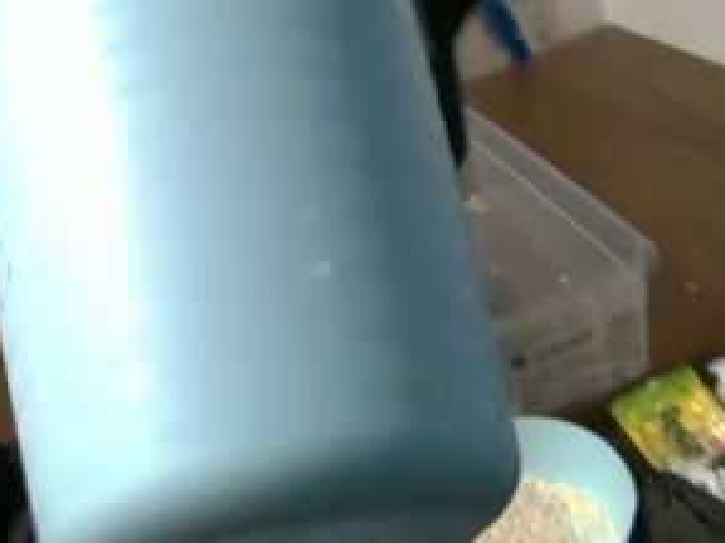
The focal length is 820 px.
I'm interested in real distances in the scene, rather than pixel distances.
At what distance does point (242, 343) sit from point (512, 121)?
87.1 centimetres

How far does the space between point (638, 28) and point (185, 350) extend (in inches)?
40.77

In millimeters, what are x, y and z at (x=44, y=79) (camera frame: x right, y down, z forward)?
(-38, -23, 94)

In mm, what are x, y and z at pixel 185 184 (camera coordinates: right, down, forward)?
(-20, -10, 89)

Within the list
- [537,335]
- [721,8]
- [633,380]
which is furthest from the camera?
[721,8]

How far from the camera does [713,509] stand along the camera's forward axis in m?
0.08

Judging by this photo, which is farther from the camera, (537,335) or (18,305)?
(537,335)

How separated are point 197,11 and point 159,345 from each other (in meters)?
0.04

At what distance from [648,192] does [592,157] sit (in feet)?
0.29

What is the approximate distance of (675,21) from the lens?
936mm

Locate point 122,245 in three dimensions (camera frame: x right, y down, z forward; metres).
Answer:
(-0.026, -0.003, 0.087)

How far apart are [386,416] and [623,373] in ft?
1.64

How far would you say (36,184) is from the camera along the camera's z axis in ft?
0.30

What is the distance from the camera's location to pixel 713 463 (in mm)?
480

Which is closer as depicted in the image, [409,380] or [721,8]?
[409,380]

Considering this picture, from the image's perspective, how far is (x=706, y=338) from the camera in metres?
0.58

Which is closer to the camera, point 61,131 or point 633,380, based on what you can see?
point 61,131

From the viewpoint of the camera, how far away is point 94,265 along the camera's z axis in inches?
3.42

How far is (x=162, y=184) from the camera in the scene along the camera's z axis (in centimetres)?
8.9

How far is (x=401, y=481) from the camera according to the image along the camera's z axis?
8.9 cm

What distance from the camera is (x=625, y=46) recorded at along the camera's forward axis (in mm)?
995

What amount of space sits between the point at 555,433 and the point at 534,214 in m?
0.25

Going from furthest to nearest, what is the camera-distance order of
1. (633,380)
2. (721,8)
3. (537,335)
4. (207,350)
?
(721,8) → (633,380) → (537,335) → (207,350)
